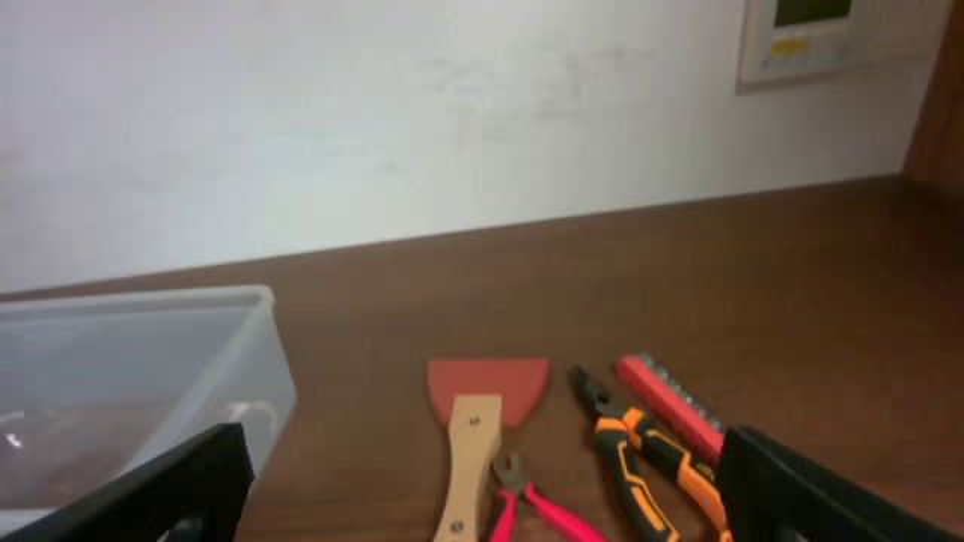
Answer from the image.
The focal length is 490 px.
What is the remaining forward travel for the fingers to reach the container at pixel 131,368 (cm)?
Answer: Around 26.3 centimeters to go.
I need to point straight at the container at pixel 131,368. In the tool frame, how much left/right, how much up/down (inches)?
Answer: It's 11.6 inches left and 6.9 inches down.
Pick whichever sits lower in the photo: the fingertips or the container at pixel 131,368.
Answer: In the photo, the fingertips appear lower than the container at pixel 131,368.
